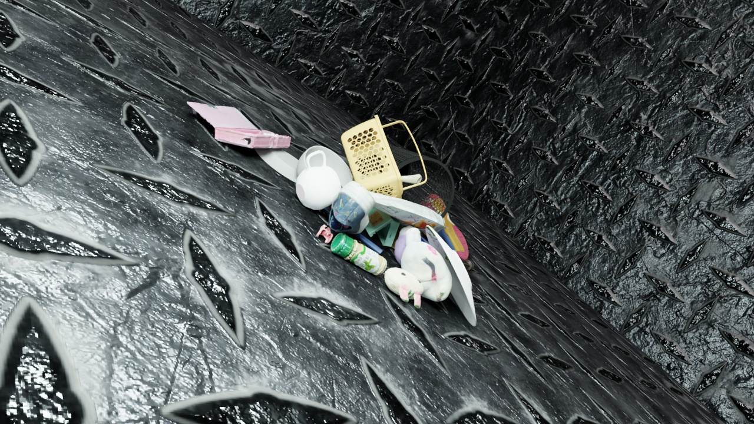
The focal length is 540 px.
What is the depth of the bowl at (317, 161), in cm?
125.0
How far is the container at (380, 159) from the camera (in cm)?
127.6
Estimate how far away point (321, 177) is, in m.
1.075
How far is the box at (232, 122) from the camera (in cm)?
122.5
